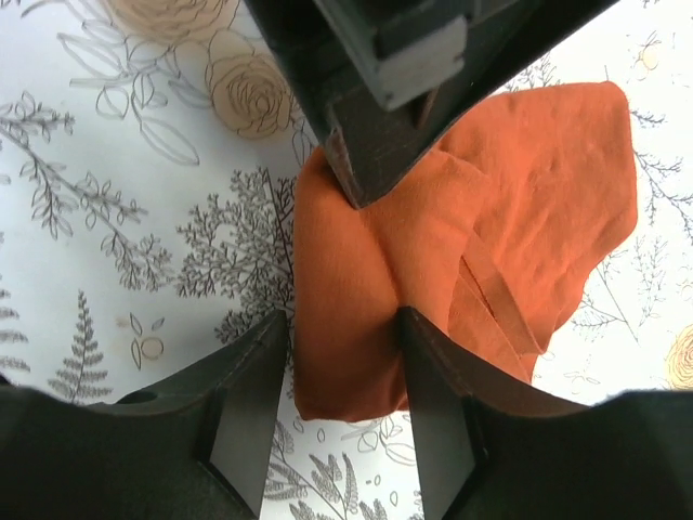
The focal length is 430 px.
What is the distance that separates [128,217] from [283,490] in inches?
4.61

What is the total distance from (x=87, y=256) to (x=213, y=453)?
0.303 ft

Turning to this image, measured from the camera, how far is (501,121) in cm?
15.4

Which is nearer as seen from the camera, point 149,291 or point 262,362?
point 262,362

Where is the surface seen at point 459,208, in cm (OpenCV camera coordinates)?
(3.7, -1.9, 14.1)

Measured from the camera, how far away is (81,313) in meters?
0.135

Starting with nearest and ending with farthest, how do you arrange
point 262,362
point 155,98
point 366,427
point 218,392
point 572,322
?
point 218,392 → point 262,362 → point 155,98 → point 366,427 → point 572,322

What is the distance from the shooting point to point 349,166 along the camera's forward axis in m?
0.093

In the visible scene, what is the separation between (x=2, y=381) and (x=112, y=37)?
111 millimetres

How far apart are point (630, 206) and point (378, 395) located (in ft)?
0.446

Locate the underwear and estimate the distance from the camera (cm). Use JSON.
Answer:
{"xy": [520, 195], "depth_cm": 16.2}

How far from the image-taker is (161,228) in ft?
0.451

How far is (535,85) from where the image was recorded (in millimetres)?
168

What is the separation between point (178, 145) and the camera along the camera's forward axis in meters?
0.135

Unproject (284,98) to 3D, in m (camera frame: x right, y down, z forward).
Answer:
(-0.021, -0.056, 0.141)

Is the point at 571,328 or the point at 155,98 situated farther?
the point at 571,328

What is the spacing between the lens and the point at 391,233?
13.6cm

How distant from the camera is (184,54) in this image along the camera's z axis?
5.15 inches
